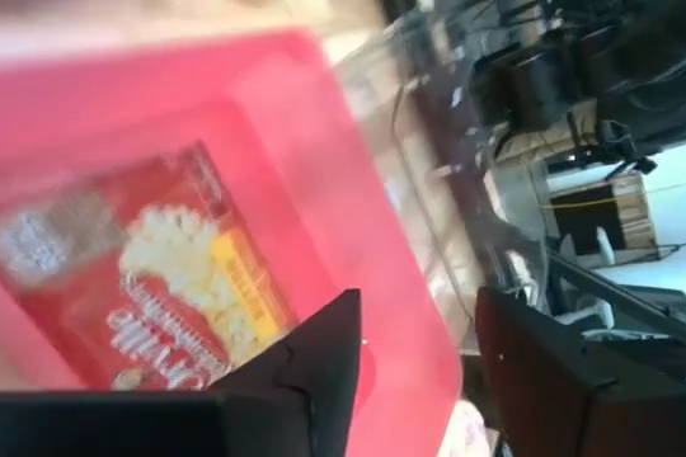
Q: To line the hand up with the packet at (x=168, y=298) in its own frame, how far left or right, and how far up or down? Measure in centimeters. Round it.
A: 11 cm left and 4 cm down
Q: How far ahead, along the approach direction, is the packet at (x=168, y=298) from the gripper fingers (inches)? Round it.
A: 3 in
